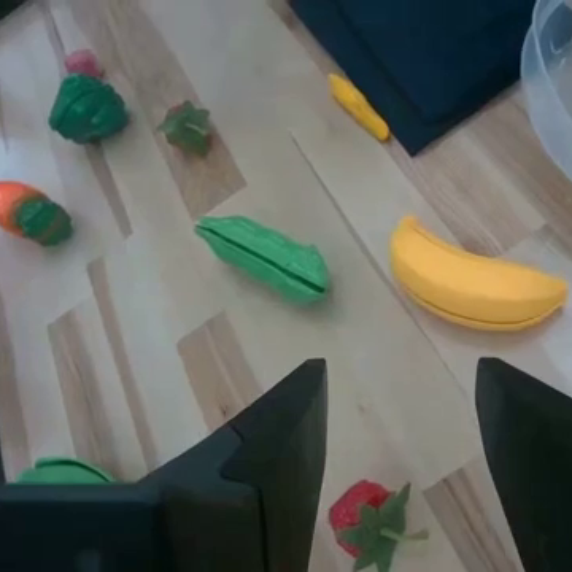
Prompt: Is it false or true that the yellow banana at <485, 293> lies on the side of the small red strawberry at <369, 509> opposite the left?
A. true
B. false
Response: A. true

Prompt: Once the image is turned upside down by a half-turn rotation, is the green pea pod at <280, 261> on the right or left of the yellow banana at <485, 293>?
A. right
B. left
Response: A. right

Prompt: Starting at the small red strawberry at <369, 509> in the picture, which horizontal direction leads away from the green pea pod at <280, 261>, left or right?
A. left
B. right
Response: B. right

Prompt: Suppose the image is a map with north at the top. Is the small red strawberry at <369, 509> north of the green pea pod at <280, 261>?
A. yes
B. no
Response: B. no

